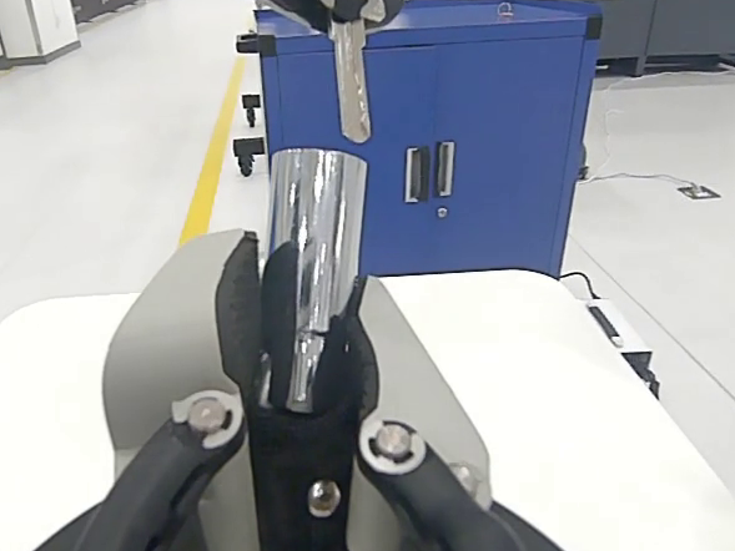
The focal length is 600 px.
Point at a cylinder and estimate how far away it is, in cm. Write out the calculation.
Position in the image: (320, 188)
Edge pixels: (302, 412), (320, 149)
Size in the image = √((320 − 302)² + (412 − 149)²) = 264 px
Physical size ≈ 5.0 cm
Depth = focal length × physical size ÷ size in the image = 600 × 5.0 ÷ 264 = 11.4 cm
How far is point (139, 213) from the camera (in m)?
2.471
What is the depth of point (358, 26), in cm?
14.6
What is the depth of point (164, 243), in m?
2.205
